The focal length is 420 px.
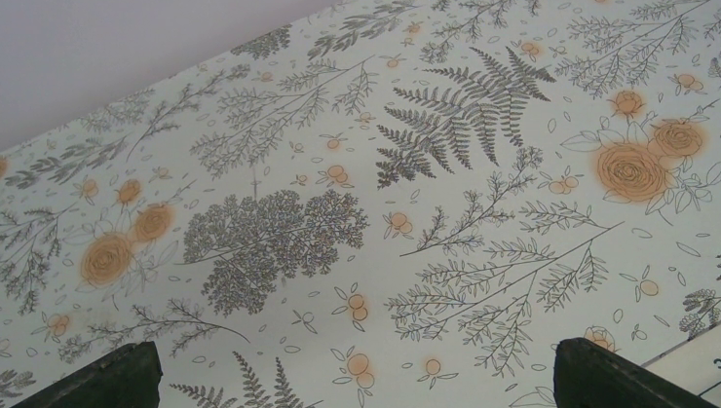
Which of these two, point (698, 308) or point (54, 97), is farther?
point (54, 97)

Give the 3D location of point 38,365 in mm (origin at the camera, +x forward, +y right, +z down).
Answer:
(267, -213, 107)

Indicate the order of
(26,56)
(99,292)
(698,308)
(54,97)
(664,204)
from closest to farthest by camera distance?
(698,308) → (664,204) → (99,292) → (26,56) → (54,97)

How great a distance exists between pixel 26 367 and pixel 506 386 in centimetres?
30.2

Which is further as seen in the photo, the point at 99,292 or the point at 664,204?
the point at 99,292

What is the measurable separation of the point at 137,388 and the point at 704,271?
0.951 ft

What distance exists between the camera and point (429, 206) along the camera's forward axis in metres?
0.28

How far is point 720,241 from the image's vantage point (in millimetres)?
250

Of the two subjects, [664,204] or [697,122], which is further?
[697,122]

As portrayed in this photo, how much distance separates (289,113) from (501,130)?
161 millimetres

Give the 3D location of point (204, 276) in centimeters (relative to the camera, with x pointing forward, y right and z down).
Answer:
(28.1, -10.6, 4.9)

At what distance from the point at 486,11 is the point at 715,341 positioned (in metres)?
0.28

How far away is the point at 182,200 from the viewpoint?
31.2cm

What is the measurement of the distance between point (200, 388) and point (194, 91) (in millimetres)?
243

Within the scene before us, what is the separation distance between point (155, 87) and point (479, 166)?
28.7 cm

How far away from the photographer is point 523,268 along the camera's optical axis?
25.7cm

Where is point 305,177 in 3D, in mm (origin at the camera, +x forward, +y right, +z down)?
(307, -40, -19)

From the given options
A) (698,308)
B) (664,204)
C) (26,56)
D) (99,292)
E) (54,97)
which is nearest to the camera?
(698,308)

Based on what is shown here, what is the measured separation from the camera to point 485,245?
0.27 metres

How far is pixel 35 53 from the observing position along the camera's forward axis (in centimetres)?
32.2

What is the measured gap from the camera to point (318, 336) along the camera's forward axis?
25.3 cm

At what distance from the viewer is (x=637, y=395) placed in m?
0.07

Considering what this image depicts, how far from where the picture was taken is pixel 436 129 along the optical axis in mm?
311
